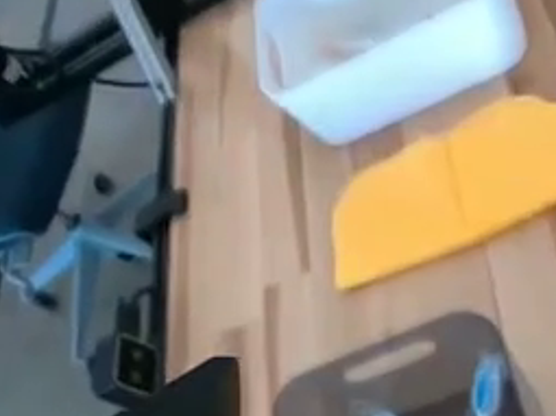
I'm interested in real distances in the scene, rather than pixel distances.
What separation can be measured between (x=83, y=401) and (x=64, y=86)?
114.4 cm

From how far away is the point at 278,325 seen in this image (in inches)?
20.69

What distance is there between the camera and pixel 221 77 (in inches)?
28.48

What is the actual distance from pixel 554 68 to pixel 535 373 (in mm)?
226

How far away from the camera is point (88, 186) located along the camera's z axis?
2145mm

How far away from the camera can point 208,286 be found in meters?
0.587

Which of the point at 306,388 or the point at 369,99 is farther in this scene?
the point at 369,99

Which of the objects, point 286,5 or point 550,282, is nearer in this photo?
point 550,282

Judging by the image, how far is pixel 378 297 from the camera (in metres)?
0.488

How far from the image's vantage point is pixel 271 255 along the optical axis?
564 millimetres

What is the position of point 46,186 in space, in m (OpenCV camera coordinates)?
(-0.461, -0.041, 1.475)

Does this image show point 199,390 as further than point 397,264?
No

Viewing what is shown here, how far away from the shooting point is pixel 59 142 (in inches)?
59.98

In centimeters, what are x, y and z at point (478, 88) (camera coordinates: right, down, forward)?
(15.2, -9.0, 52.9)

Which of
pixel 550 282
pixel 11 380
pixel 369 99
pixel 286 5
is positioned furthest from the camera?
pixel 11 380

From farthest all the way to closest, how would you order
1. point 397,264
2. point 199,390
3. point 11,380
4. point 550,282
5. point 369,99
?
1. point 11,380
2. point 369,99
3. point 397,264
4. point 550,282
5. point 199,390

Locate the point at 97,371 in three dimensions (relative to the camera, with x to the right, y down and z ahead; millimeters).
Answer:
(-135, 123, 534)

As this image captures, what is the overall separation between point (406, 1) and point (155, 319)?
0.336 m

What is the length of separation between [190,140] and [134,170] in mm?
1394

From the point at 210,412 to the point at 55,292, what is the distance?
2105mm

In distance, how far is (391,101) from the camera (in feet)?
1.768

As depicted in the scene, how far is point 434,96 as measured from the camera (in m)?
0.536

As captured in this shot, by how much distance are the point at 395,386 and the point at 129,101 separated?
76.79 inches
